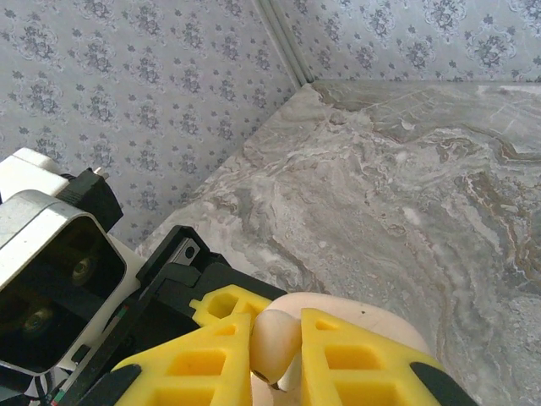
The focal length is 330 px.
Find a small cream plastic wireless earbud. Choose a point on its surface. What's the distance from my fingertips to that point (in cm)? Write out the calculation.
Where the fingertips would meet: pixel (275, 328), depth ≈ 9.3 cm
Small cream plastic wireless earbud: pixel (275, 340), depth ≈ 8.2 cm
Ahead = object depth − fingertip depth = 8.2 − 9.3 = -1.1 cm
Right of the fingertips ≈ 0.0 cm
Down from the fingertips ≈ -0.1 cm
Straight-line distance = √(ahead² + right² + down²) = √((-1.1)² + 0.0² + (-0.1)²) = 1.1 cm
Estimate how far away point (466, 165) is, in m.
0.41
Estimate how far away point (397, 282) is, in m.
0.35
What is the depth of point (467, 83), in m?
0.51
